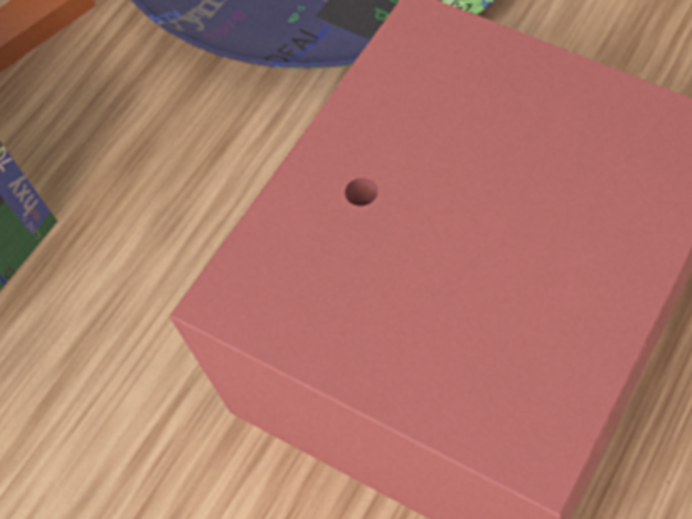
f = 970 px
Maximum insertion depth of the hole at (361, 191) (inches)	0.5 inches
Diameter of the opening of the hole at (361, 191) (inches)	0.3 inches
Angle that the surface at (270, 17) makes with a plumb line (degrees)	90 deg
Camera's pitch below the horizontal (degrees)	60 deg
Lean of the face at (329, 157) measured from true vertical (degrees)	90 deg
